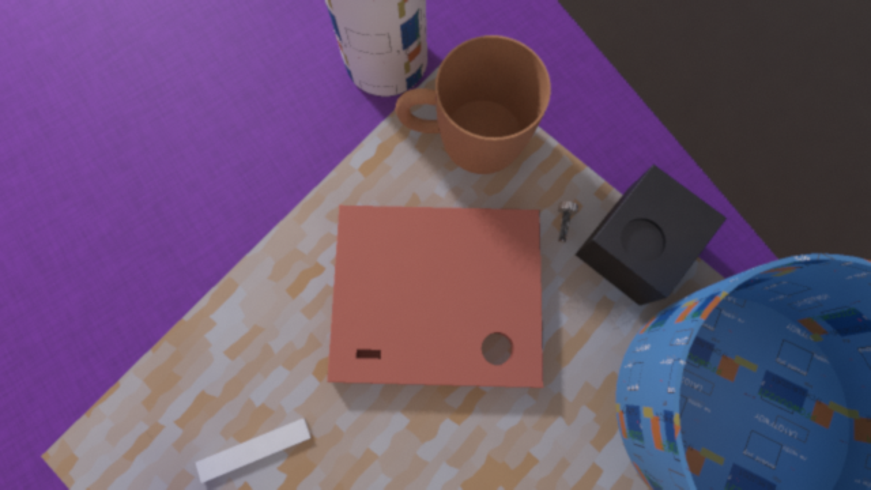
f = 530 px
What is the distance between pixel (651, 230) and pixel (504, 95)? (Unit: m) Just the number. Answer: 0.148
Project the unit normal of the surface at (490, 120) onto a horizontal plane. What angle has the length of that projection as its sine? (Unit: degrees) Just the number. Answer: 0
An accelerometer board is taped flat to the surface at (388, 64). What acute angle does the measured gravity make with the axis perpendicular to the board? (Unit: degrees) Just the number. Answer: 90
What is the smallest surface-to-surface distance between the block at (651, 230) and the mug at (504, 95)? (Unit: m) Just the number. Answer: 0.075
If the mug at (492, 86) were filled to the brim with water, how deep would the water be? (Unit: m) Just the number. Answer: 0.073
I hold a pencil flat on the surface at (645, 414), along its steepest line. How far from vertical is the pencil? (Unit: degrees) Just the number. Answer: 3
